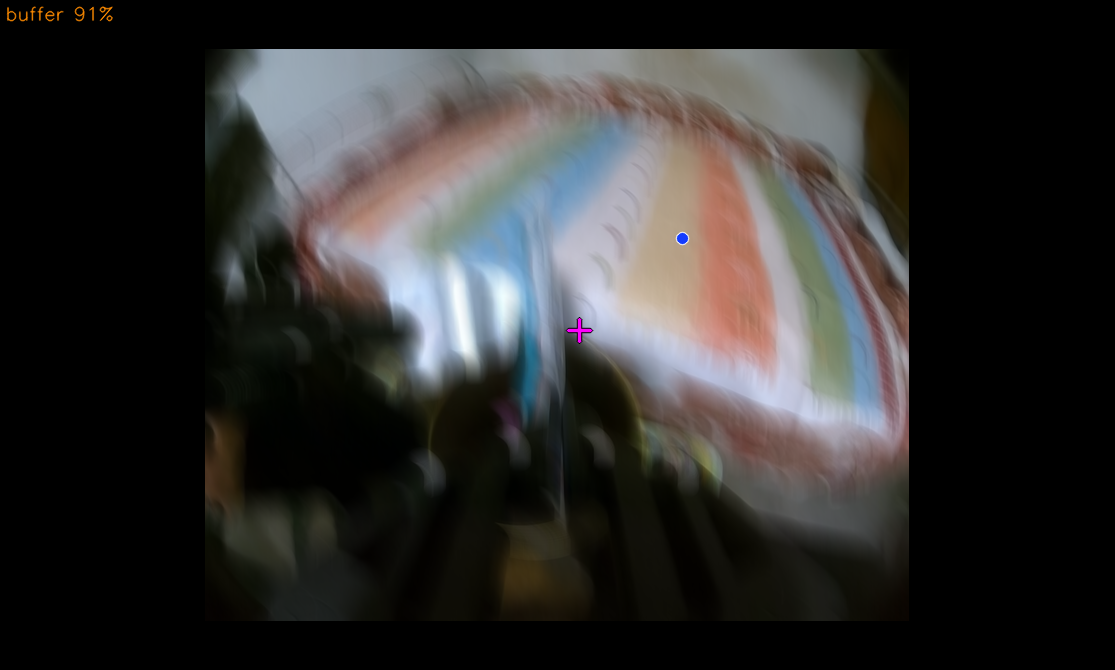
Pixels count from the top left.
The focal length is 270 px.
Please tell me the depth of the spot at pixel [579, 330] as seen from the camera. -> about 303 mm
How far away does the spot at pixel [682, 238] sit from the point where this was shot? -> about 343 mm
